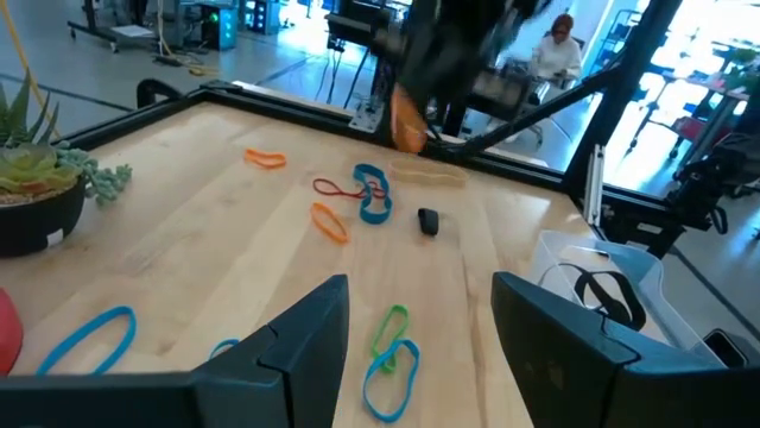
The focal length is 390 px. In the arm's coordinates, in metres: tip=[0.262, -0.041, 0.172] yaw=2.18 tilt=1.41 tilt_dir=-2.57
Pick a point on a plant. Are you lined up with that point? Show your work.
Plant: pixel (43, 167)
Going straight down, the gripper lands: below the picture
Offset right in the picture ~ -0.263 m
Offset up in the picture ~ 0.196 m
Picture right, in the arm's axes = (cos(yaw), sin(yaw)) = (cos(2.18), sin(2.18)) = (-0.572, 0.820)
Picture up, in the arm's axes = (-sin(yaw), cos(yaw)) = (-0.820, -0.572)
Move = offset right * picture right + offset up * picture up = -0.263 * (-0.572, 0.820) + 0.196 * (-0.820, -0.572) = (-0.010, -0.328) m
New position = tip + move = (0.262, -0.041) + (-0.010, -0.328) = (0.252, -0.369) m
Distance to move = sqrt((-0.010)**2 + (-0.328)**2) = 0.328 m
Lined up (within 0.02 m)? 0.328 >= 0.02, so no
